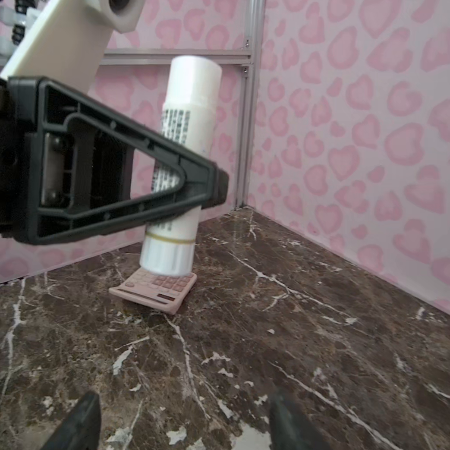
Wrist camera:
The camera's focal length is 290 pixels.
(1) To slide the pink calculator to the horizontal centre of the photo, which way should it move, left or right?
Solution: right
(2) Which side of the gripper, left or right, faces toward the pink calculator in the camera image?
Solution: left
